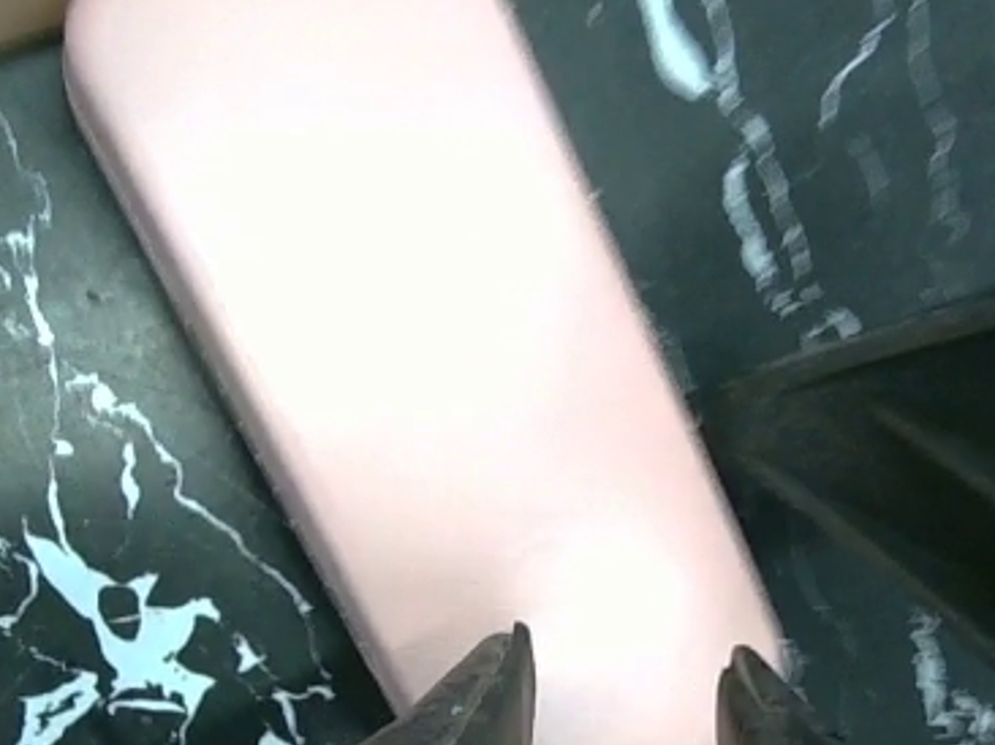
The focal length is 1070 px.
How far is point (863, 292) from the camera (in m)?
0.251
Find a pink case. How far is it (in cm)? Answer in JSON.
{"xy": [322, 126], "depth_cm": 16.5}
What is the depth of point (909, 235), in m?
0.257
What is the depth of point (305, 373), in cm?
16.6
